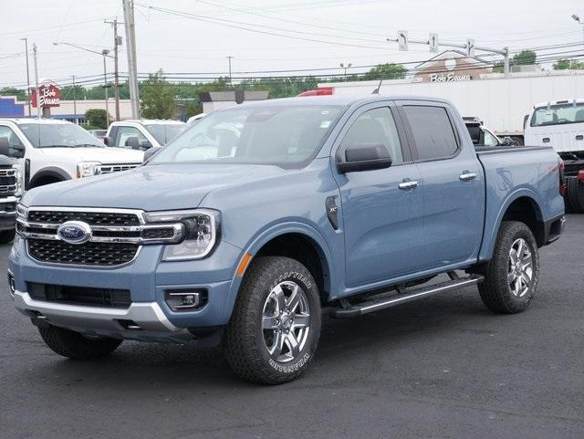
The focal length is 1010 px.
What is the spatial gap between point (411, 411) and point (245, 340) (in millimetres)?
1072

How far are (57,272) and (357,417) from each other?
202 cm

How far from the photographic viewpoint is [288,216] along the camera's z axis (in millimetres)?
6352

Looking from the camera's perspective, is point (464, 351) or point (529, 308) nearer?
point (464, 351)

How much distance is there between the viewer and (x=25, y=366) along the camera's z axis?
277 inches

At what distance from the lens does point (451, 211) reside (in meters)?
7.82

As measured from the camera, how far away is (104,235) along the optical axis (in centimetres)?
598

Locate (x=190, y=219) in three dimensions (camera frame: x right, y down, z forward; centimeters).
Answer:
(-59, 0, 588)

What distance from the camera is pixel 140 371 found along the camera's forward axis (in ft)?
22.4

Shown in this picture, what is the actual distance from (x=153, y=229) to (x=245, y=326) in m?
0.79

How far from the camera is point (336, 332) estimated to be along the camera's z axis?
26.5 ft

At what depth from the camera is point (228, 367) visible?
6848mm

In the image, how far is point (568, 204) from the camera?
1898 centimetres

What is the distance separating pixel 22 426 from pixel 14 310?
12.4 feet

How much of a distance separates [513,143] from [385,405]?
55.6 ft

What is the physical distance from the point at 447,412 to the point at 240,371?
1.29 meters

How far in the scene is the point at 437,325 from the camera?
328 inches

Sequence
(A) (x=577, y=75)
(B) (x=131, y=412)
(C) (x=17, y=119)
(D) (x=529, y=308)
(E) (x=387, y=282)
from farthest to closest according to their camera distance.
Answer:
(A) (x=577, y=75)
(C) (x=17, y=119)
(D) (x=529, y=308)
(E) (x=387, y=282)
(B) (x=131, y=412)

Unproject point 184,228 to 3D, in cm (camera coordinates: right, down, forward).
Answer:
(-62, 5, 585)

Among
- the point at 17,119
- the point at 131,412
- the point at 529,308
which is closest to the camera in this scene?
the point at 131,412

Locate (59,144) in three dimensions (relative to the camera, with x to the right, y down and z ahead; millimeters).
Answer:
(-4067, -1310, 17719)

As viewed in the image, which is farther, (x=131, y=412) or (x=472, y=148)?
(x=472, y=148)
